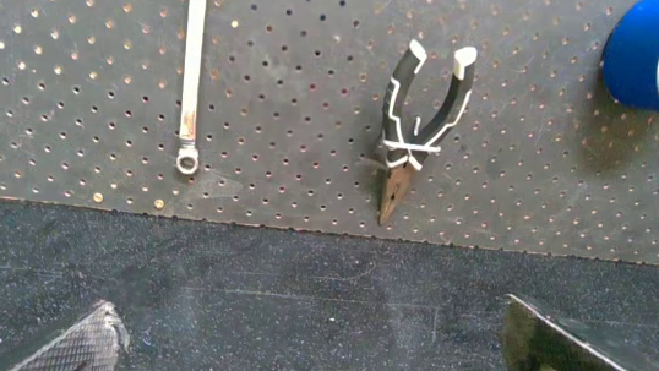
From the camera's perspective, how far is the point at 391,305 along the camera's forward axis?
0.331m

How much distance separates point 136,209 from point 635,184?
18.49 inches

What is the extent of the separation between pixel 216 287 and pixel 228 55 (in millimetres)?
183

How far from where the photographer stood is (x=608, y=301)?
15.64 inches

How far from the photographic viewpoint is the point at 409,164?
13.05 inches

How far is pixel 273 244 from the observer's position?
361 millimetres

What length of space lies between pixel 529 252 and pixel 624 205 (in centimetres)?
9.7

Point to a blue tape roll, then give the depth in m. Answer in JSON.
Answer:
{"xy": [654, 49], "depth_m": 0.299}

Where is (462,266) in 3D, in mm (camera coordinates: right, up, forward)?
(127, -77, 394)

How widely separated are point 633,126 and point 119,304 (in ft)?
1.490

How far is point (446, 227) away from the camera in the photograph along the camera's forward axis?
0.393 meters

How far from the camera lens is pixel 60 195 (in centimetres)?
34.0

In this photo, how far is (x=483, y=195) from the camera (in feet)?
1.261

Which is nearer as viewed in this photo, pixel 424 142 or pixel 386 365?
pixel 386 365

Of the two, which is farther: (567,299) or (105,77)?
(567,299)

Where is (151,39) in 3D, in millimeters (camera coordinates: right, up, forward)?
(-139, 114, 296)

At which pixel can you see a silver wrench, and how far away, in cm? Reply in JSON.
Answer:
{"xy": [194, 65], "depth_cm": 30.4}

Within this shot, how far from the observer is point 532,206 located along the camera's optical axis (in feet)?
1.294

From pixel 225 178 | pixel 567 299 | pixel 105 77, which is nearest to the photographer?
pixel 105 77
